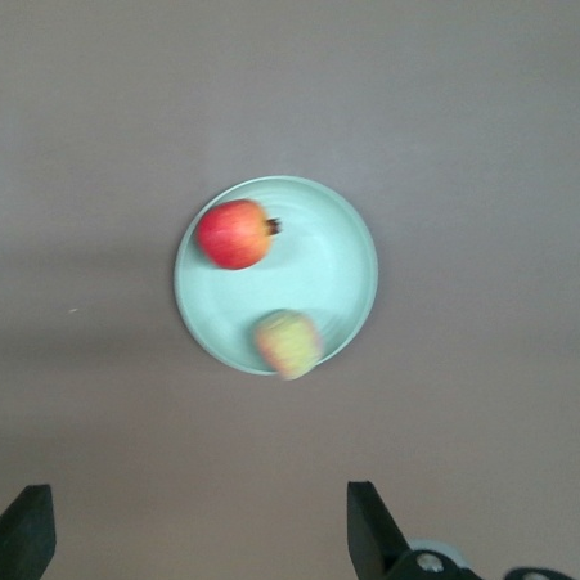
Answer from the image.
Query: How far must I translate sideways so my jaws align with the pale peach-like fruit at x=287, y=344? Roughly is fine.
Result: Probably 7 centimetres to the right.
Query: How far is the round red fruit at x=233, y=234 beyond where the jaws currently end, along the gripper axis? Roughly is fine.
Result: That'd be 37 centimetres.
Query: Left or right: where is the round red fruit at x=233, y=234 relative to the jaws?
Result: Going by the photo, right.
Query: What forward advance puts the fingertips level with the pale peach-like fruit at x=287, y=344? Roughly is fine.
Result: The pale peach-like fruit at x=287, y=344: 37 centimetres.
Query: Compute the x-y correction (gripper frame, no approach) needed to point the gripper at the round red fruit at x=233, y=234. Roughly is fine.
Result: The gripper should go 1 centimetre to the right and 10 centimetres up.
